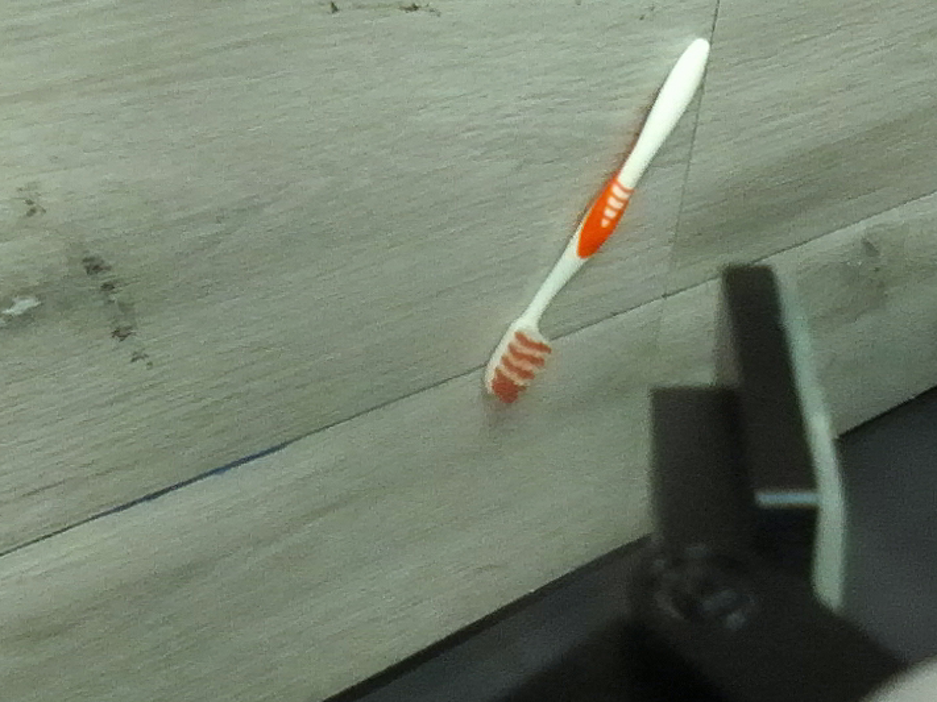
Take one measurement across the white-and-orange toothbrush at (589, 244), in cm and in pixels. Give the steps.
True span ≈ 15.7 cm
Edge pixels: (494, 397), (707, 58)
Span in the image = sqrt((707 - 494)^2 + (397 - 58)^2) = 400 px
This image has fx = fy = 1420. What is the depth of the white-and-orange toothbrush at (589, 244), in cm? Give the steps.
Distance from the camera = focal length * true span / span in the image = 1420 * 15.7 / 400 = 55.7 cm
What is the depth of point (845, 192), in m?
0.660
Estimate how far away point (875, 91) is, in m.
0.629
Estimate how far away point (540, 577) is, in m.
0.672
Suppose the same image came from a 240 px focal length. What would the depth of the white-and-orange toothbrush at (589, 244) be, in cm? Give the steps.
Distance from the camera = focal length * true span / span in the image = 240 * 15.7 / 400 = 9.4 cm
